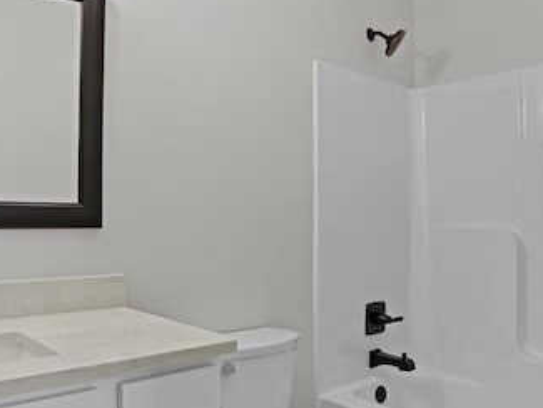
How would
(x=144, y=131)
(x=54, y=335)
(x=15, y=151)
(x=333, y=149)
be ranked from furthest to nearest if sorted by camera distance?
(x=333, y=149) → (x=144, y=131) → (x=15, y=151) → (x=54, y=335)

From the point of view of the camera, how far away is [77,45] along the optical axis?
1606mm

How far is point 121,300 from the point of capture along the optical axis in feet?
5.40

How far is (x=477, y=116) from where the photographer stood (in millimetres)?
2616

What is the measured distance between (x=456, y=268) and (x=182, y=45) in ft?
5.20

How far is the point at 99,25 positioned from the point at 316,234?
114 centimetres

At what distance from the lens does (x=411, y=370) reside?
239 cm

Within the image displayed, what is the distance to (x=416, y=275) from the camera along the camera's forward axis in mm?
2764

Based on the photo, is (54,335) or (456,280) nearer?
(54,335)

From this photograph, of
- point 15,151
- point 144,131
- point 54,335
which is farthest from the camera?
point 144,131

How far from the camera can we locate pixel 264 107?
7.04 feet

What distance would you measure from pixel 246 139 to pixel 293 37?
487 millimetres

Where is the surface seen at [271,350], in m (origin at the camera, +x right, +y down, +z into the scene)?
(0.00, 0.48, 1.84)

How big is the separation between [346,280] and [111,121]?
4.00 ft

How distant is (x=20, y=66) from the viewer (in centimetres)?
150

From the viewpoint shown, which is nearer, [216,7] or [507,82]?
[216,7]

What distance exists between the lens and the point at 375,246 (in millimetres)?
2577

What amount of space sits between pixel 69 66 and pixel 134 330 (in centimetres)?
78

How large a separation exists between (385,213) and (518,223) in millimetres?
544

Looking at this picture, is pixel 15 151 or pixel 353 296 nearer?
pixel 15 151

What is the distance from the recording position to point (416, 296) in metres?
2.76

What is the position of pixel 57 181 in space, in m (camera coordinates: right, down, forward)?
(-0.60, -0.06, 1.56)

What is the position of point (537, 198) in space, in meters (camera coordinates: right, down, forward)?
(1.08, -0.02, 2.42)
